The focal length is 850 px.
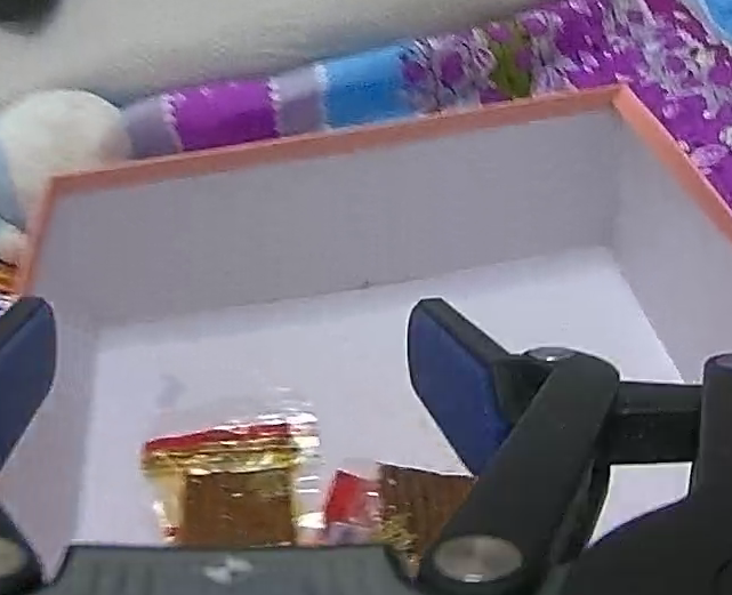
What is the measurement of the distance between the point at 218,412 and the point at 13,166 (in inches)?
8.22

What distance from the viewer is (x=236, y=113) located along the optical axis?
608 mm

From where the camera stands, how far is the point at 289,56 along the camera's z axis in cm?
65.5

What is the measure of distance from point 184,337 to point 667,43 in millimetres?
480

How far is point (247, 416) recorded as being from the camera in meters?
0.462

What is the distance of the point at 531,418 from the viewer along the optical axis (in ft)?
0.285

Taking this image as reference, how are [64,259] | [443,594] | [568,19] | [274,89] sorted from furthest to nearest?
1. [568,19]
2. [274,89]
3. [64,259]
4. [443,594]

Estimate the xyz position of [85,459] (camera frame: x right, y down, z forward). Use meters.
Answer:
(-0.148, 0.092, 0.440)

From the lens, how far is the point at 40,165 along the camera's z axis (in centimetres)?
50.6

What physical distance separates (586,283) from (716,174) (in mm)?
138

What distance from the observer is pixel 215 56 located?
648mm

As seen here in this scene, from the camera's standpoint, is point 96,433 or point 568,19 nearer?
point 96,433

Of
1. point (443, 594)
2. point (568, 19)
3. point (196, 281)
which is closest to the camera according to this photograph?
point (443, 594)

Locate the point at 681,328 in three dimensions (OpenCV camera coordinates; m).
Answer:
(0.173, 0.023, 0.447)

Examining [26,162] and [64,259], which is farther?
[26,162]

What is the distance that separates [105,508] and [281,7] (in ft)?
1.445

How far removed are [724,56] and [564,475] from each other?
701mm

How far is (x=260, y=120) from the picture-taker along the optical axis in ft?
2.017

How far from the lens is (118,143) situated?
21.03 inches

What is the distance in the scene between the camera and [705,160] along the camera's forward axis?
1.863 ft

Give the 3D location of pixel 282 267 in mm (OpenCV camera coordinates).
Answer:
(-50, -18, 507)

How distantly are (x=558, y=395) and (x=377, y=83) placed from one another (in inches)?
22.00

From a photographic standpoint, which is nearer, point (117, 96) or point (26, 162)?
point (26, 162)
